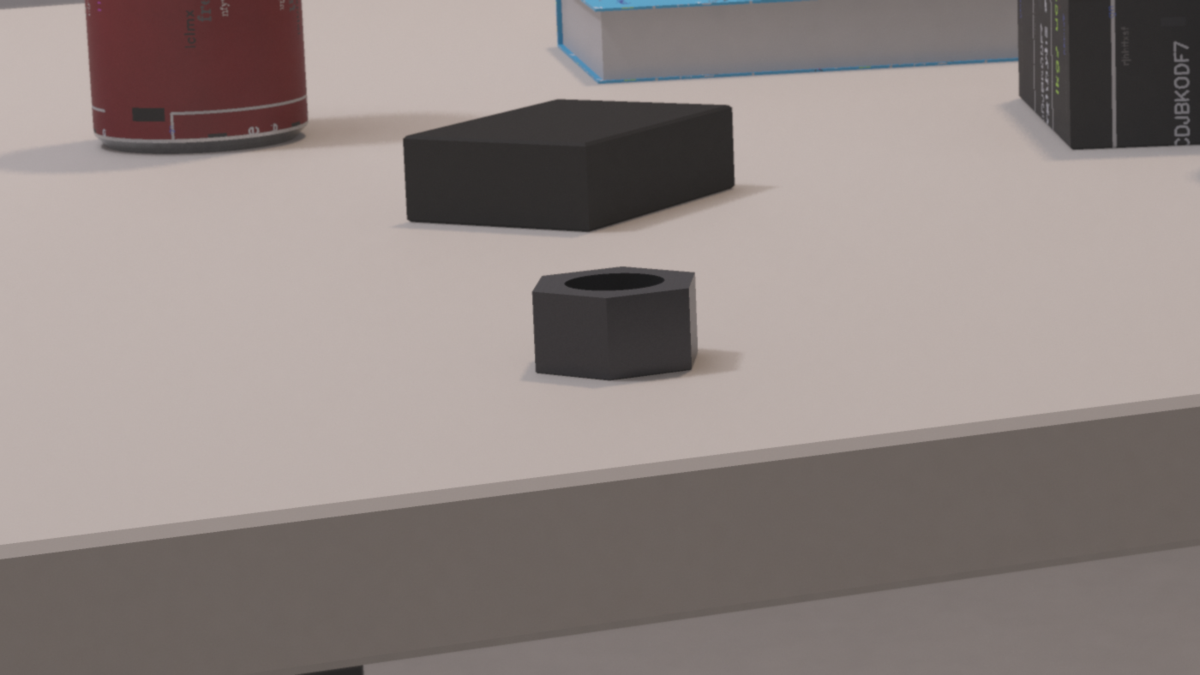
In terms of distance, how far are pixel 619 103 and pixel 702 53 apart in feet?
0.799

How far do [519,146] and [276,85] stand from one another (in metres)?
0.193

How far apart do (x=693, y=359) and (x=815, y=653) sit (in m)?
2.798

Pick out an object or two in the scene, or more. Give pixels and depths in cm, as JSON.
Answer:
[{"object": "nut", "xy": [615, 323], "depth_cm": 72.3}]

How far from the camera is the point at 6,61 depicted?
136.2 cm

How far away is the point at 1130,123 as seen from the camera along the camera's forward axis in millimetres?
1016

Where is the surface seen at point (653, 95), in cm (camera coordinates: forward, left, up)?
(118.0, -1.8, 7.9)

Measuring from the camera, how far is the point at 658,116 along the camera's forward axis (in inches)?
37.43

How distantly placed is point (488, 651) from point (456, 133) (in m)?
2.656

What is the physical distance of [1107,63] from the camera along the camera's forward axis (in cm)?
101.3

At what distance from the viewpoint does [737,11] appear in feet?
4.000

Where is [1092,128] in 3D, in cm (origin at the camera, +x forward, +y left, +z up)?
(101.6, -13.9, 5.9)

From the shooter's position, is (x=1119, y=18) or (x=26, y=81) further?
(x=26, y=81)

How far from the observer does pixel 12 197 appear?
3.314 ft

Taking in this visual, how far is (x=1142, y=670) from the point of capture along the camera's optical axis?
3.409m

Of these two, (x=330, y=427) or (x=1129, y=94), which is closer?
(x=330, y=427)

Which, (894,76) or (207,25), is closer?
(207,25)

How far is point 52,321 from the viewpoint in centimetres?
81.6
